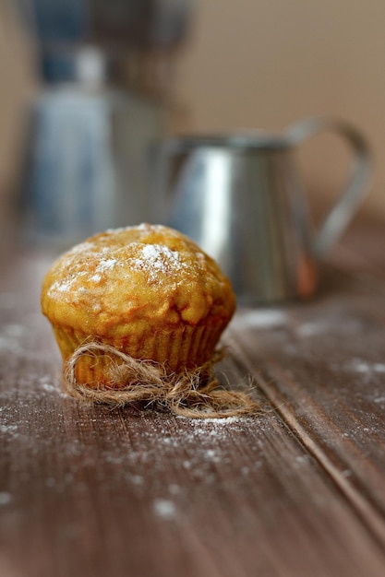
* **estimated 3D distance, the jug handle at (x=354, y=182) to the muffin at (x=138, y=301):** 23.6 cm
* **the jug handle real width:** 4.7 cm
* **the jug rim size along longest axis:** 6.7 cm
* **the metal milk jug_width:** 9.6 cm
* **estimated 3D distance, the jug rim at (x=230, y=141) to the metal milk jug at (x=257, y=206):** 4.8 cm
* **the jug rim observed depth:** 60.1 cm
